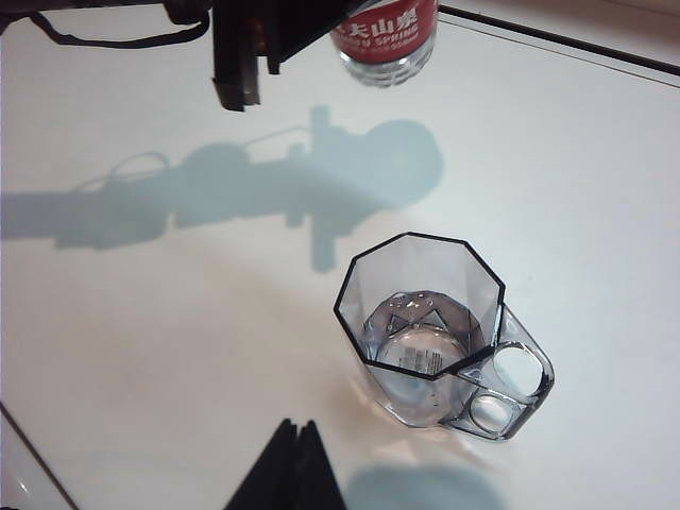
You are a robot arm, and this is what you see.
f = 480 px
the bottle at column 384, row 43 lateral displacement from the jaws: right 2.4 cm
fingertip plane to the bottle at column 384, row 43: 20.6 cm
Cam view up-or-down from the gripper axis for the bottle at column 384, row 43: up
